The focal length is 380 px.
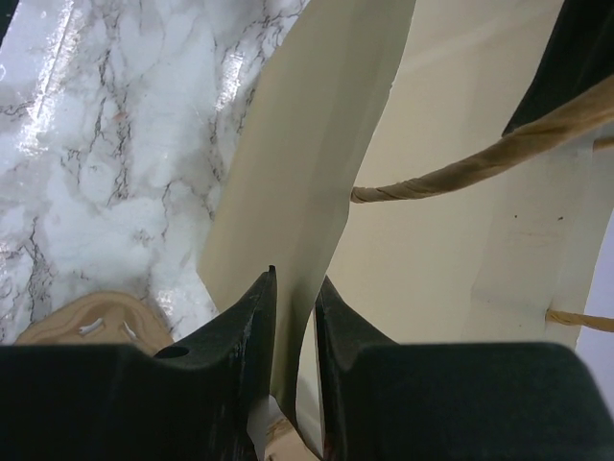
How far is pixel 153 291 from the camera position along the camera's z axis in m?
0.340

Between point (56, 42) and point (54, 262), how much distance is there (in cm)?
17.8

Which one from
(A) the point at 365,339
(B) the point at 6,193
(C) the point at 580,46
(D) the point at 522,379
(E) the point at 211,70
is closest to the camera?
(D) the point at 522,379

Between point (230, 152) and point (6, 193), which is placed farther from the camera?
point (230, 152)

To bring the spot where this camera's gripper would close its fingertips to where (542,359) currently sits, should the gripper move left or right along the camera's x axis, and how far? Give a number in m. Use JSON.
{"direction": "right", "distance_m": 0.027}

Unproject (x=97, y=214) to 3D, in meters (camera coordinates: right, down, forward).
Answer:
(-0.181, -0.015, 0.318)

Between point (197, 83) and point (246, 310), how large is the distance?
30.5cm

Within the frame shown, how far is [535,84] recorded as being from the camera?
17.0cm

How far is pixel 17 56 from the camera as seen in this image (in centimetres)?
29.2

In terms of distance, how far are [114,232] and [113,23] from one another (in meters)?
0.179

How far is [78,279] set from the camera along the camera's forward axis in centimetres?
31.5

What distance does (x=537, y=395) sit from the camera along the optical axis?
1.23 inches

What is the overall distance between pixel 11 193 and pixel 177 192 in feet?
0.411

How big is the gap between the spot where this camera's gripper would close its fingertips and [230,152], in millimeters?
246

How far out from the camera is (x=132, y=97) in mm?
326

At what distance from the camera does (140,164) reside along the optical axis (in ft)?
1.087

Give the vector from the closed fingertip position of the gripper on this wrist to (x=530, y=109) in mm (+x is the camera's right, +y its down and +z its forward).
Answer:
(106, -76, 21)

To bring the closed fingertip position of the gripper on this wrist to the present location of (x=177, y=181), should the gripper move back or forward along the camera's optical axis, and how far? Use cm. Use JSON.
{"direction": "forward", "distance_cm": 19.6}

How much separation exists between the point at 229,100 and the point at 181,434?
356mm

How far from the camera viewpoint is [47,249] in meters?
0.305

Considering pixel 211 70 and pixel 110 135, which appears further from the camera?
pixel 211 70

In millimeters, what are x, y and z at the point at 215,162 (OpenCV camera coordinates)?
(-90, -66, 358)

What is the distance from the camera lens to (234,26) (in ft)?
1.182

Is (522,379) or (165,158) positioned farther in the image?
(165,158)

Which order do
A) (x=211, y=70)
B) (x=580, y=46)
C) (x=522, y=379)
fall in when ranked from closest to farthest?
(x=522, y=379), (x=580, y=46), (x=211, y=70)

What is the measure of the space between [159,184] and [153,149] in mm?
32

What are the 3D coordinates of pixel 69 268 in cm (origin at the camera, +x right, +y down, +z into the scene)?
(-20.1, 3.0, 31.2)
